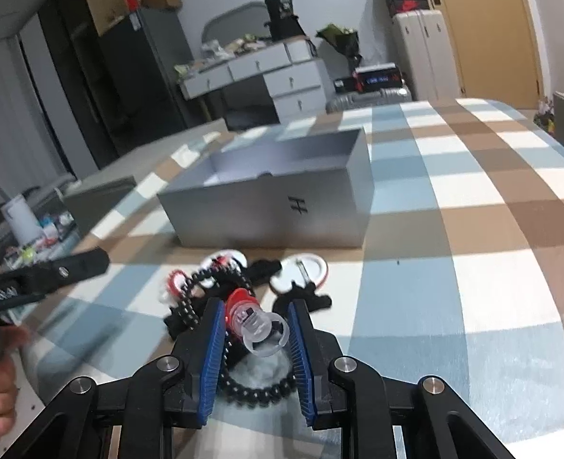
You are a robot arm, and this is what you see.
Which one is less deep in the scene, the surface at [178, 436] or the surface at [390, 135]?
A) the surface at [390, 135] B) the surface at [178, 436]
B) the surface at [178, 436]
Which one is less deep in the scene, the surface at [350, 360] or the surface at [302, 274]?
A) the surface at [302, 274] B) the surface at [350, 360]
B) the surface at [350, 360]
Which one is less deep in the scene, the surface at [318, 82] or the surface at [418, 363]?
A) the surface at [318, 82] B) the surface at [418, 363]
B) the surface at [418, 363]
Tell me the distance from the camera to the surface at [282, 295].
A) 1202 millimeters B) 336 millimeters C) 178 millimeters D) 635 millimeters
C) 178 millimeters
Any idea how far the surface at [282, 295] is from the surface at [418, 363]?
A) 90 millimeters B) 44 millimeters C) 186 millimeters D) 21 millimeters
A) 90 millimeters
